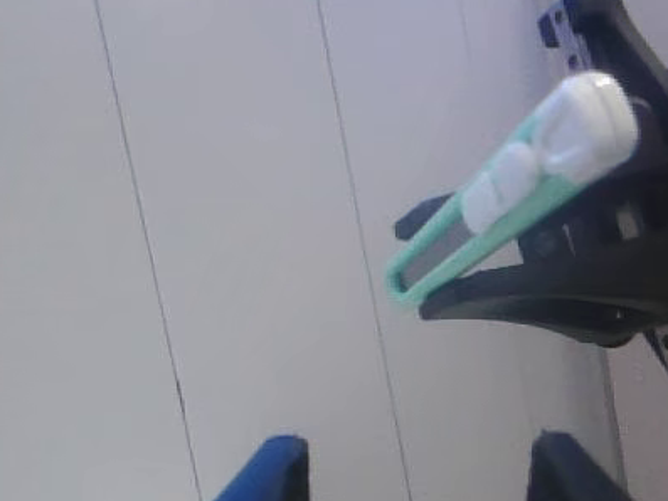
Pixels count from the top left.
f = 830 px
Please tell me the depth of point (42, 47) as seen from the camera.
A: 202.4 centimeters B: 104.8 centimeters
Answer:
B
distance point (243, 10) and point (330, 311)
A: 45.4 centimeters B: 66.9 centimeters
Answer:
A
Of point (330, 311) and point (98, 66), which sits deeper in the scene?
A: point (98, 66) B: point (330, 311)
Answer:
B
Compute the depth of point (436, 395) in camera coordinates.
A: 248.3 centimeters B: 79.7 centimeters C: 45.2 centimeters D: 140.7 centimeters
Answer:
D
